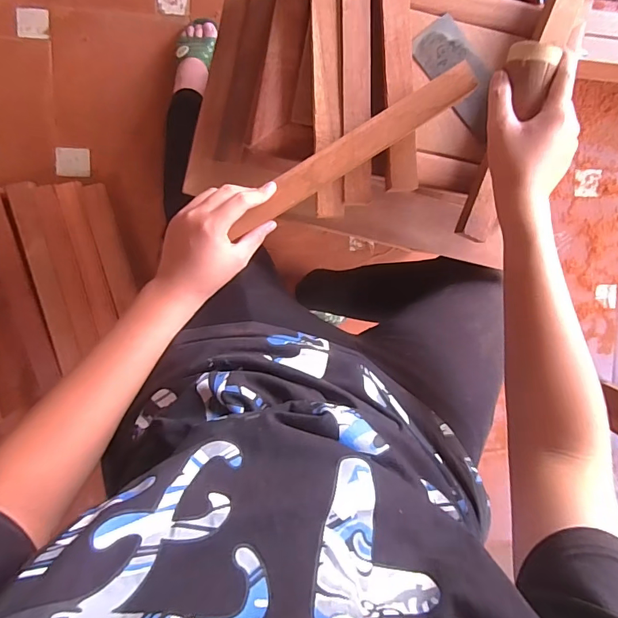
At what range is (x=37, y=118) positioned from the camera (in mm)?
994

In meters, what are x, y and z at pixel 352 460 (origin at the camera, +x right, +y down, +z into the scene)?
(0.030, 0.101, 0.303)

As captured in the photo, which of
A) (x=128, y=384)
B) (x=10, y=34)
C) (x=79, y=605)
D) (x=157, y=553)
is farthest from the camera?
(x=10, y=34)

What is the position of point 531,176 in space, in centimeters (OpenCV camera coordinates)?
(20.7, -12.3, 38.2)

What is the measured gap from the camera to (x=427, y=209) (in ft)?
1.87

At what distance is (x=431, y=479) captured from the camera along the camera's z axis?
0.37 meters

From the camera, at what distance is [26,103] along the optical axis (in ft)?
3.26

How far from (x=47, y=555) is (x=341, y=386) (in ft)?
0.72

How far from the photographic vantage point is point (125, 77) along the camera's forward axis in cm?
100.6

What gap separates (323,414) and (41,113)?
3.477 ft

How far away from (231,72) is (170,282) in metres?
0.29

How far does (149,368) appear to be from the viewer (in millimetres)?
421

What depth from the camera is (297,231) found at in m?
1.04

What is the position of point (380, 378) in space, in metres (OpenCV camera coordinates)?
(0.068, 0.063, 0.407)

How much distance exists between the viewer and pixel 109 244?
3.385 ft

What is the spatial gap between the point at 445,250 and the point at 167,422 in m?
0.41

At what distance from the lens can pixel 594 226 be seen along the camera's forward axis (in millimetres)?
1100

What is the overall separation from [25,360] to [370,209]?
0.91 metres

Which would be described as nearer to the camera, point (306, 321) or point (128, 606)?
point (128, 606)

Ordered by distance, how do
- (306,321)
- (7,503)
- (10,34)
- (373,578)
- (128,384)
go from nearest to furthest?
(373,578) < (7,503) < (128,384) < (306,321) < (10,34)

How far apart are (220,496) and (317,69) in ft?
1.41

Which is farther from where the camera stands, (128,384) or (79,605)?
(128,384)
